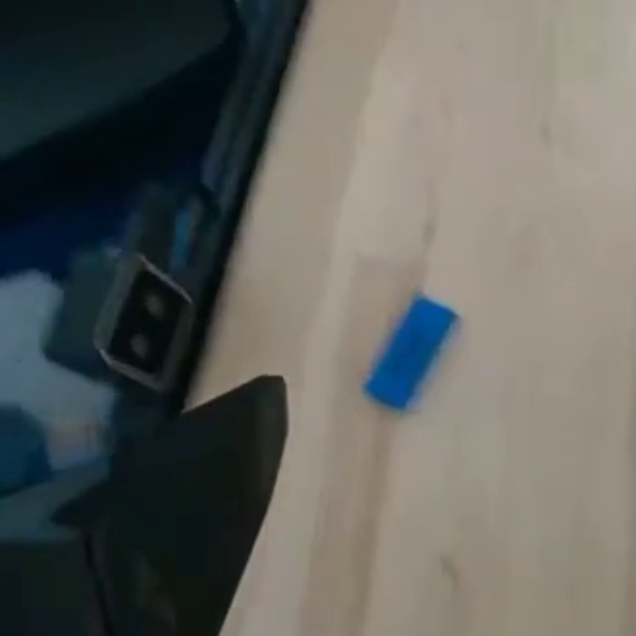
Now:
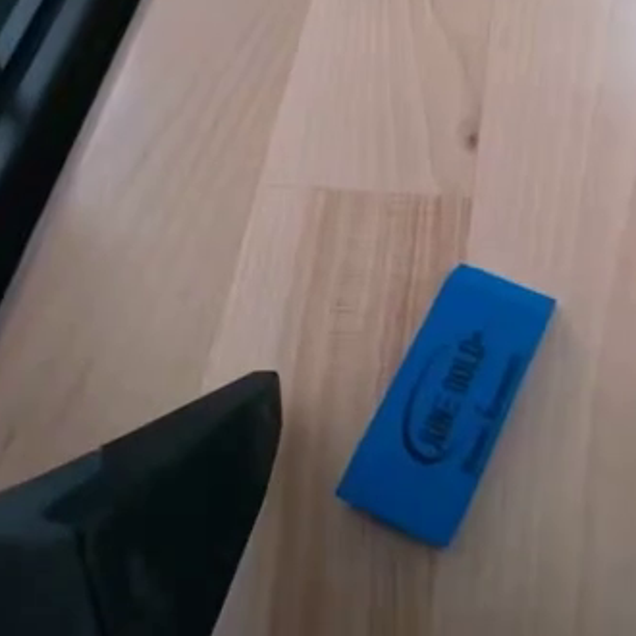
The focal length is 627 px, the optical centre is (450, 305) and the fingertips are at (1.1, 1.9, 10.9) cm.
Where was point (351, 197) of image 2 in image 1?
[372, 262]
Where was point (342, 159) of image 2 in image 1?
[369, 237]
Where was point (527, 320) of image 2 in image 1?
[441, 323]
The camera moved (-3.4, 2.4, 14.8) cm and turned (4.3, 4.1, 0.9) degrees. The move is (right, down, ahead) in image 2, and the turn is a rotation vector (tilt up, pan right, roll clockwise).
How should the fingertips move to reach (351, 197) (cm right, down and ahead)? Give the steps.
Match in image 1: (372, 262)
Lens distortion: small
Corrected for the turn = (372, 262) rotated by (-4.3, -4.1, -0.9) degrees = (326, 311)
Shift in y = 311 - 197 = 114 px
Pixels from centre = 311 - 305 = 6 px
Depth = (focal length * move down - pixels from centre * move ahead) / shift = (627 * 2.4 - 6 * 14.8) / 114 = (1504.8 - 88.8) / 114 = 1416 / 114 = 12.4 cm
Right of the camera = (x - centre x) * depth / focal length = (351 - 450) * 12.4 / 627 = -2.0 cm
Down from the camera = (y - centre y) * depth / focal length = (197 - 305) * 12.4 / 627 = -2.1 cm
From the fingertips = (right, down, depth) - fingertips = (-2.0, -2.1, 12.4) - (1.1, 1.9, 10.9) = (-3.1, -4.0, 1.5) cm
If I closed now, would that point be between the fingertips? no
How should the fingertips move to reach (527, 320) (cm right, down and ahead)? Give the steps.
Match in image 1: (441, 323)
Lens distortion: small
Corrected for the turn = (441, 323) rotated by (-4.3, -4.1, -0.9) degrees = (396, 371)
Shift in x = 396 - 527 = -131 px
Pixels from centre = 396 - 450 = -54 px
Depth = (focal length * move right - pixels from centre * move ahead) / shift = (627 * (-3.4) - (-54) * 14.8) / (-131) = (-2131.8 - (-799.2)) / (-131) = -1332.6 / (-131) = 10.2 cm
Right of the camera = (x - centre x) * depth / focal length = (527 - 450) * 10.2 / 627 = 1.3 cm
Down from the camera = (y - centre y) * depth / focal length = (320 - 305) * 10.2 / 627 = 0.2 cm
From the fingertips = (right, down, depth) - fingertips = (1.3, 0.2, 10.2) - (1.1, 1.9, 10.9) = (0.2, -1.7, -0.7) cm
If I closed now, would that point be between the fingertips? maybe
